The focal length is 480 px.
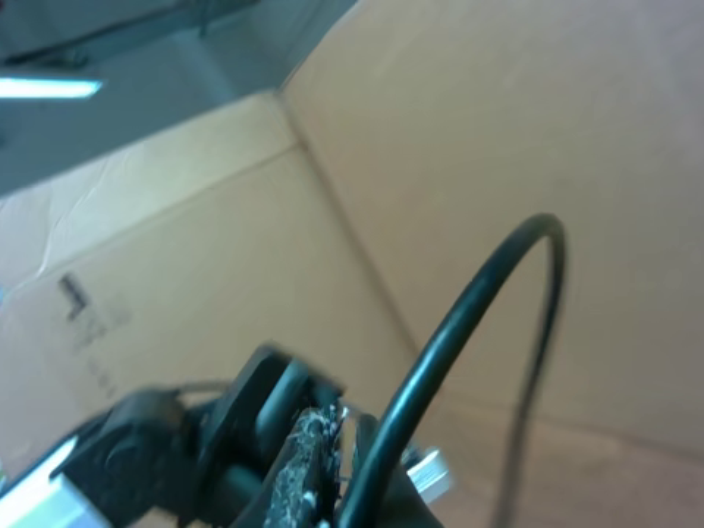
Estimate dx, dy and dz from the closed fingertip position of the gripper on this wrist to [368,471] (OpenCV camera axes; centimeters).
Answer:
(0.3, -0.4, -2.6)

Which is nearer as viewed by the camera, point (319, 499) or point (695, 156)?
point (319, 499)

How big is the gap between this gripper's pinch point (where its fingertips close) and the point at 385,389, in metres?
1.07

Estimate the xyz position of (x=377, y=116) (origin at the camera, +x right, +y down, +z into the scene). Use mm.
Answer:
(42, -238, 767)

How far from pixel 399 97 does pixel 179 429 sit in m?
0.56

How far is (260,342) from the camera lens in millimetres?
1006

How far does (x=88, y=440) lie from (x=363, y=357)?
85.1 cm

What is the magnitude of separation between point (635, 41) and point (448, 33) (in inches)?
8.76

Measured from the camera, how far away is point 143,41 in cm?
328.9

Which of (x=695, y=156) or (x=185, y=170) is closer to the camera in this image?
(x=695, y=156)

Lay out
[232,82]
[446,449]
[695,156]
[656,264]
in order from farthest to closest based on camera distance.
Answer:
1. [232,82]
2. [446,449]
3. [656,264]
4. [695,156]

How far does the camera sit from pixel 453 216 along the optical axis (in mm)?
742

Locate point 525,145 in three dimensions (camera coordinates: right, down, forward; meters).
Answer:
(0.210, -0.143, 0.573)

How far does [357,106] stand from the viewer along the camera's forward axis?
0.80 meters

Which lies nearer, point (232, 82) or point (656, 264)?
point (656, 264)

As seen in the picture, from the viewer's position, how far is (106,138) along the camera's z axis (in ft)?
10.47

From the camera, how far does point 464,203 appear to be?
0.71 m

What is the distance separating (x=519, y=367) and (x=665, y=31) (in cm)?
54.9

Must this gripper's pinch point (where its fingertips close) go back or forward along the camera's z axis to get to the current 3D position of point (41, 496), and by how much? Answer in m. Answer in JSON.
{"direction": "forward", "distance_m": 0.177}

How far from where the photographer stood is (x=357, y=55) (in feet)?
2.41

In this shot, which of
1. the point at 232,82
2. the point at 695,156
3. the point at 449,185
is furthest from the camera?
the point at 232,82

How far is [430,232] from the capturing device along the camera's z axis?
0.81 m

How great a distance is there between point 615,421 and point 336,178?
0.64 meters

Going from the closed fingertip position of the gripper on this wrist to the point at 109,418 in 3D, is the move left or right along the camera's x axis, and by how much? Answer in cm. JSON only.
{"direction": "left", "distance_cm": 15.9}

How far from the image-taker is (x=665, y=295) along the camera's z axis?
1.737 ft

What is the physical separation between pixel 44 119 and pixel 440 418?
10.610 feet

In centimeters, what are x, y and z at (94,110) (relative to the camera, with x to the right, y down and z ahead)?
(-173.4, -103.3, 317.7)
